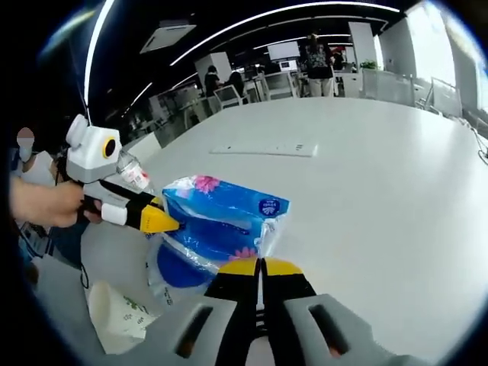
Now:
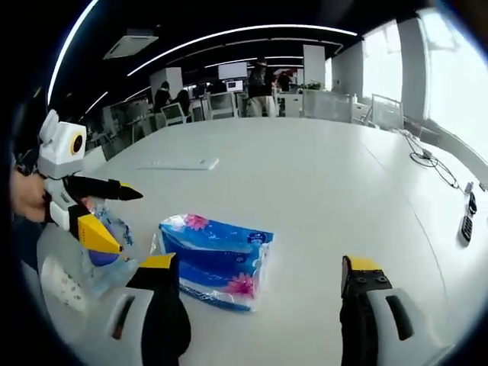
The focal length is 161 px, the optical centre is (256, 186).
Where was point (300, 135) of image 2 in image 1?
[387, 121]
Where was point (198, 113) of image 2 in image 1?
[253, 94]
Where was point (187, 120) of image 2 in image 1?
[244, 102]
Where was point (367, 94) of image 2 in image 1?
[420, 75]
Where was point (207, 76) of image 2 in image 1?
[257, 57]
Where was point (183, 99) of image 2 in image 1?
[236, 81]
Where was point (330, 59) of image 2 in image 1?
[377, 37]
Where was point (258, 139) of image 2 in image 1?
[349, 122]
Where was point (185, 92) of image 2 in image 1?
[237, 74]
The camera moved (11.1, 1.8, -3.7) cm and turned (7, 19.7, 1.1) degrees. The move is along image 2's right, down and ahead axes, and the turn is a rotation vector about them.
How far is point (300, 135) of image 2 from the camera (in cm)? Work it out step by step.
In image 1: (387, 121)
Lens distortion: too large to triangulate
Depth by eye ≈ 53.9 cm
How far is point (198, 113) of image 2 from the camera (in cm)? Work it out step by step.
In image 1: (253, 94)
Lens distortion: too large to triangulate
Depth by eye ≈ 328.7 cm
